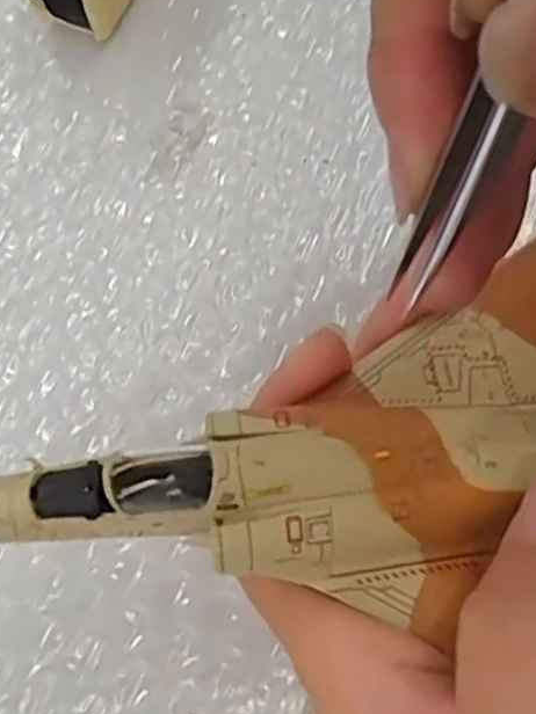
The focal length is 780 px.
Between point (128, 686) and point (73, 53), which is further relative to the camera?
point (73, 53)

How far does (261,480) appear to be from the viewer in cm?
12.6

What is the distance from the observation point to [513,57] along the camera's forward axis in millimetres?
78

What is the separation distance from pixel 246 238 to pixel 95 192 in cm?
4.3

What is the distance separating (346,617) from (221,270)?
3.86 inches

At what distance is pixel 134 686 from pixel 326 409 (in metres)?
0.079

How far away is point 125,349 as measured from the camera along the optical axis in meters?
0.195

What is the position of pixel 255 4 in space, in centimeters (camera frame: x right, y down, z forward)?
(-0.4, -10.4, 22.6)

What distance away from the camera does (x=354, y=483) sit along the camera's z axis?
0.128 metres

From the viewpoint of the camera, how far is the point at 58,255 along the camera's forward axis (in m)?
0.203

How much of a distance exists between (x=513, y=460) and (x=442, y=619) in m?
0.029

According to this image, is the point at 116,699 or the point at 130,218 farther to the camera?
the point at 130,218

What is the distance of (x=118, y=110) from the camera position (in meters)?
0.216

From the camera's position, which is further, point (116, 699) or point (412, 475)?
point (116, 699)

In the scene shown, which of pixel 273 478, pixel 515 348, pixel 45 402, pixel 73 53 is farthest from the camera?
pixel 73 53

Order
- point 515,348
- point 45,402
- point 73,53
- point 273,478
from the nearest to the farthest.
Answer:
1. point 273,478
2. point 515,348
3. point 45,402
4. point 73,53

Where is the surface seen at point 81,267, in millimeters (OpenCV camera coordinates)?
(-48, -23, 201)

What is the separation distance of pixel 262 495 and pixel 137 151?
0.121 metres

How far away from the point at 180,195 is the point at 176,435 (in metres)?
0.065

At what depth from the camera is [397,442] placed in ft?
0.431

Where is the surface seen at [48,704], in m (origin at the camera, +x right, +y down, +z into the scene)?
(-0.046, 0.073, 0.169)

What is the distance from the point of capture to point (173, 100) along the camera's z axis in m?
0.217

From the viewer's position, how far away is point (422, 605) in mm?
134
